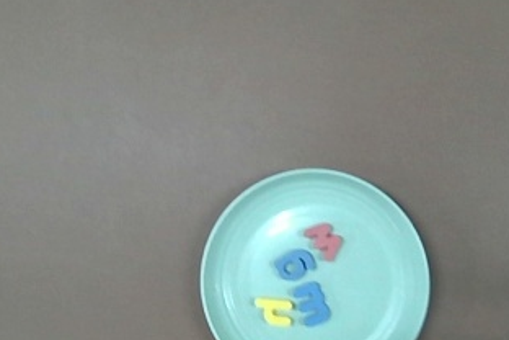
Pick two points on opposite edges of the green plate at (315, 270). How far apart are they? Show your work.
Real span ≈ 20.1 cm
Opposite edges: (201, 282), (429, 282)
Apparent span = 429 - 201 = 228 px
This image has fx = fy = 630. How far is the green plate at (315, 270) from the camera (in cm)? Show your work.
Depth = focal length · real span / apparent span = 630 · 20.1 / 228 = 55.5 cm
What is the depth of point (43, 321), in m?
0.608
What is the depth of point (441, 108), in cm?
56.8
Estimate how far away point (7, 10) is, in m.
0.619
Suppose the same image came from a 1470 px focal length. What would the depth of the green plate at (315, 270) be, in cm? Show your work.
Depth = focal length · real span / apparent span = 1470 · 20.1 / 228 = 129.6 cm
